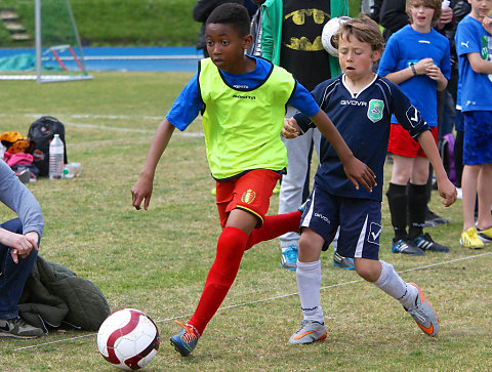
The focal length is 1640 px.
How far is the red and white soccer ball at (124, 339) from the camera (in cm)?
743.7
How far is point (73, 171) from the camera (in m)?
18.125
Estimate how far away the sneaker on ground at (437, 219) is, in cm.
1448.4
